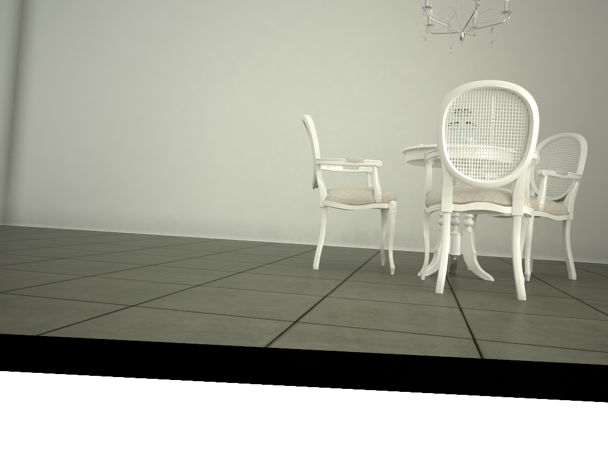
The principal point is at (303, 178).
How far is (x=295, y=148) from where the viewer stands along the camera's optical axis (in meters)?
6.15

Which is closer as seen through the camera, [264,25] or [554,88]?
[554,88]

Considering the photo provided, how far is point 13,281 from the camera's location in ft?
7.68

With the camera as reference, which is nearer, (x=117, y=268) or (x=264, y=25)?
(x=117, y=268)

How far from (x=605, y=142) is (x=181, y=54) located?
16.2 feet

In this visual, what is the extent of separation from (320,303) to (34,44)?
6.52 metres

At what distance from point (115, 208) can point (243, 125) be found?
195 centimetres

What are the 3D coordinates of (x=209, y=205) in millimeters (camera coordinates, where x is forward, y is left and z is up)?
(6330, 1144, -329)

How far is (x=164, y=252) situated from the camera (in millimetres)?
4115

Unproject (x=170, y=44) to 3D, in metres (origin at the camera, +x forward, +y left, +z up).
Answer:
(6.60, 1.68, 1.69)

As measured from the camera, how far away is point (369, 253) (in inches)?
202

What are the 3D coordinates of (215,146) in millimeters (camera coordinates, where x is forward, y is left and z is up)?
(6371, 1079, 383)

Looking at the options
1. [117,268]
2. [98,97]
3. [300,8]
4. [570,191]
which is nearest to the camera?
[117,268]

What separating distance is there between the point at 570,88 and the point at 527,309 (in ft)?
13.2

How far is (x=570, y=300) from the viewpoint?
8.58ft

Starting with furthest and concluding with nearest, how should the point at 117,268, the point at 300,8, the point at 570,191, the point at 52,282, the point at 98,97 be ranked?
the point at 98,97 → the point at 300,8 → the point at 570,191 → the point at 117,268 → the point at 52,282

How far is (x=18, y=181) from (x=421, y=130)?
5245 millimetres

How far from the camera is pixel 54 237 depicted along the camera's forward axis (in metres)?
5.09

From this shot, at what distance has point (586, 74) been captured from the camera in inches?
218

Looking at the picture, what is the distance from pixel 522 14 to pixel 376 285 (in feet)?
13.9

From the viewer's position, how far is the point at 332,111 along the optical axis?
6.09 meters

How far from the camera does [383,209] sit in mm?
3910

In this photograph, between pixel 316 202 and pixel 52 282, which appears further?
pixel 316 202
